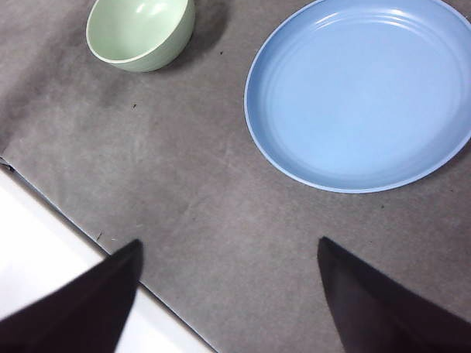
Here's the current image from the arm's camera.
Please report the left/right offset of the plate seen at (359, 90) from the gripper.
12.1 centimeters to the right.
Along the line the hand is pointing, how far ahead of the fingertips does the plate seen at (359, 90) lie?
22.8 centimeters along the approach axis.
